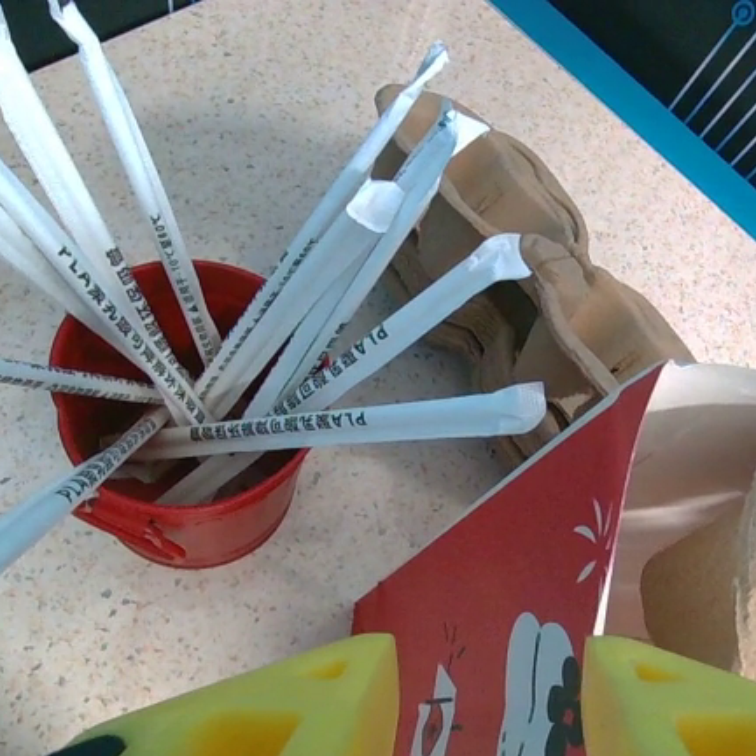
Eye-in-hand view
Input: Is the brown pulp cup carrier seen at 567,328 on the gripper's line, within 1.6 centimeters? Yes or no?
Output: No
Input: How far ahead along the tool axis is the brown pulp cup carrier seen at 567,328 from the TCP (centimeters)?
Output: 19.6
